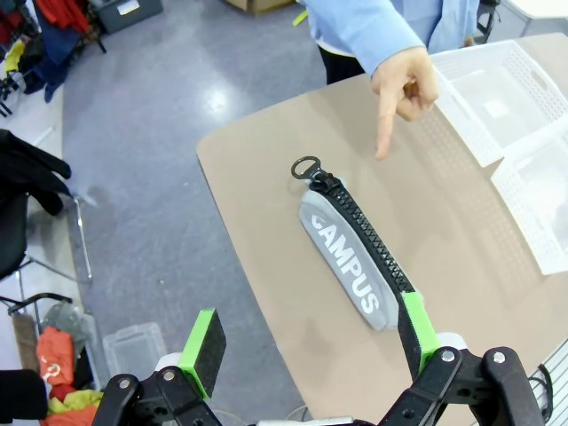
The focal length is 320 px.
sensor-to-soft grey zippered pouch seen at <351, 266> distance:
0.40m
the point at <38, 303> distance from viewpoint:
1.23m
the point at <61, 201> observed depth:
1.43m
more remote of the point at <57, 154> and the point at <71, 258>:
The point at <57, 154>
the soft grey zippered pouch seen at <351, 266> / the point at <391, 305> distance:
0.07m
